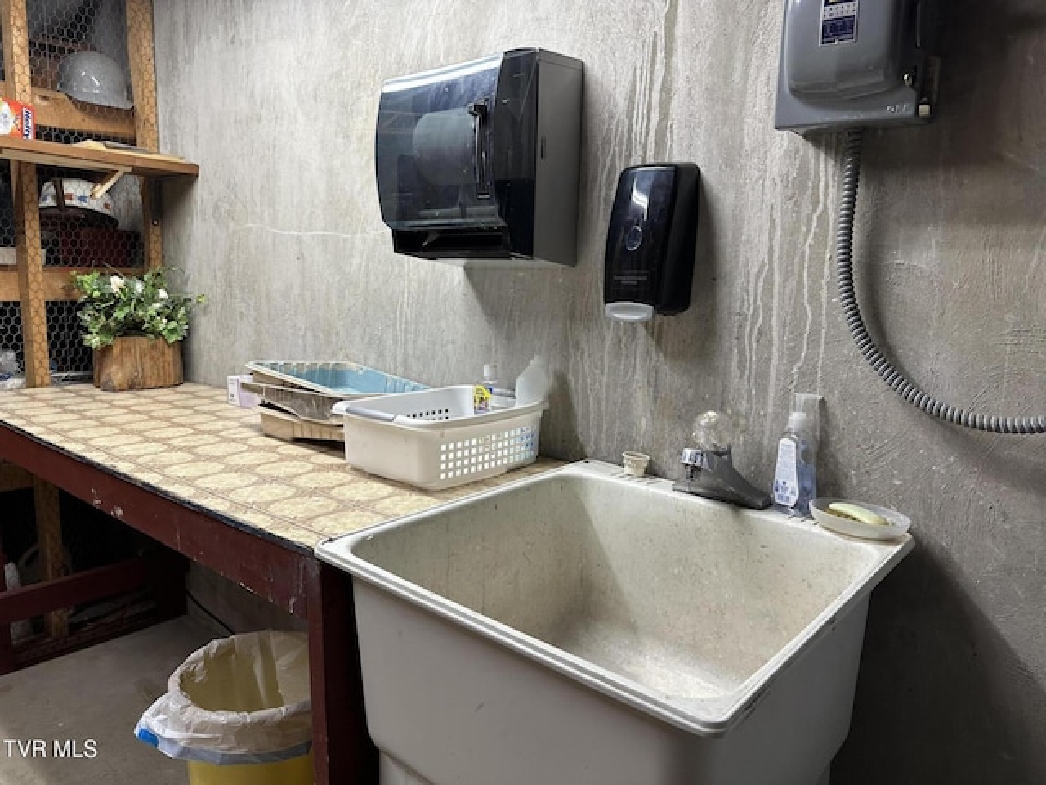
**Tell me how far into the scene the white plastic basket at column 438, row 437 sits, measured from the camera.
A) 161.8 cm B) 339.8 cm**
A

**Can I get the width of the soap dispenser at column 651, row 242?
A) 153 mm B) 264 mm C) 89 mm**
A

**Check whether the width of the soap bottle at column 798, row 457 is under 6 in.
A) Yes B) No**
A

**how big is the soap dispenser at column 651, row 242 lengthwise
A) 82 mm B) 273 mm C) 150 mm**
B

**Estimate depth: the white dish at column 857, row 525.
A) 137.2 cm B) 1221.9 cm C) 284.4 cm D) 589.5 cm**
A

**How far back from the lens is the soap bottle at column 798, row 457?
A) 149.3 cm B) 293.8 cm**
A

